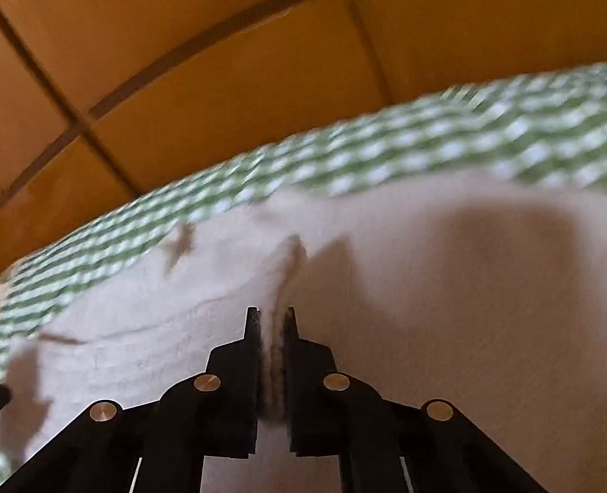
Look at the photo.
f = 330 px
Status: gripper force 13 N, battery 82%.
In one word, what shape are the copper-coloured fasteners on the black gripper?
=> Round
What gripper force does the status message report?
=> 13 N
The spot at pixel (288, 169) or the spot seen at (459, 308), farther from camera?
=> The spot at pixel (288, 169)
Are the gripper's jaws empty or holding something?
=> The jaws are holding a pinched-up fold of the pale item.
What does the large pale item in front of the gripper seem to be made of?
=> Soft fabric
